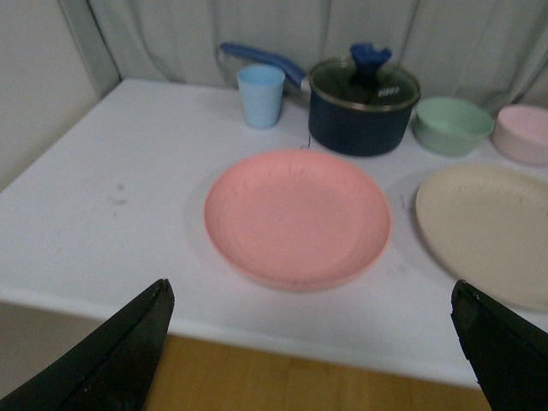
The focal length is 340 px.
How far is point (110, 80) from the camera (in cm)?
67.0
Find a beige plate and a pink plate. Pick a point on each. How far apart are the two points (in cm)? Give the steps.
Beige plate: at (488, 227), depth ≈ 43.2 cm
Pink plate: at (296, 215), depth ≈ 44.8 cm
Offset in the image plane ≈ 24.4 cm
Depth offset = 44.8 - 43.2 = 1.6 cm
Total distance = sqrt(offset in the image plane^2 + depth offset^2) = sqrt(24.4^2 + 1.6^2) = 24.5 cm
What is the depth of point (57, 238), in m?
0.41
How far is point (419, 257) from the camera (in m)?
0.40
